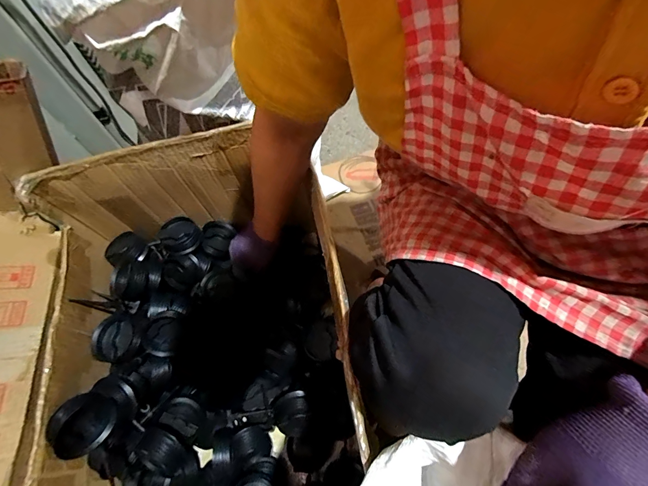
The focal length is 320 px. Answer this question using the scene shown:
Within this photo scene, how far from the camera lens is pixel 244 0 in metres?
0.227

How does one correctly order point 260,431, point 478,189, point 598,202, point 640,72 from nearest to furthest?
point 640,72 < point 598,202 < point 478,189 < point 260,431

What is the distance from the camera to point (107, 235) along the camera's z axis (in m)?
0.608

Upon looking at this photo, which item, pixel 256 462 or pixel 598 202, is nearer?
pixel 598 202

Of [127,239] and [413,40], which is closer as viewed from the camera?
[413,40]

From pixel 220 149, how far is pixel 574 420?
20.36 inches

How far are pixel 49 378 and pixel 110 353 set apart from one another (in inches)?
4.10

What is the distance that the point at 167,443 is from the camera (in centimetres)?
46.9

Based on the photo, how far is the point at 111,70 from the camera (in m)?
0.439

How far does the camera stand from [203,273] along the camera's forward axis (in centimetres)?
64.3

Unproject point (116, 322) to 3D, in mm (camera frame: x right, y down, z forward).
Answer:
(-362, 139, 563)

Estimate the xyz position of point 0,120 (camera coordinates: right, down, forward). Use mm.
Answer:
(-404, -153, 404)

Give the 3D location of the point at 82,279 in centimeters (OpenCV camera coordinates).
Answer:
(-39.9, 5.9, 53.4)

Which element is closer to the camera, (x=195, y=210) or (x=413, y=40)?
(x=413, y=40)

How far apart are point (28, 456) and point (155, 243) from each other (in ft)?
1.157

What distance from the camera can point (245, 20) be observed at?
248mm

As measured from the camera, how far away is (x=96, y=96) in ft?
2.119

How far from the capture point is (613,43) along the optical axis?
0.432 ft

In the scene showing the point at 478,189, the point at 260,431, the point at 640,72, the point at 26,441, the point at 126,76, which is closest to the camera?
the point at 640,72

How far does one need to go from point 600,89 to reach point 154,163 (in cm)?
53.9

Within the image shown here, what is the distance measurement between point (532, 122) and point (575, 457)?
0.192 m

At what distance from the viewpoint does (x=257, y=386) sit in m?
0.586

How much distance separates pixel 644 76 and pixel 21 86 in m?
0.590
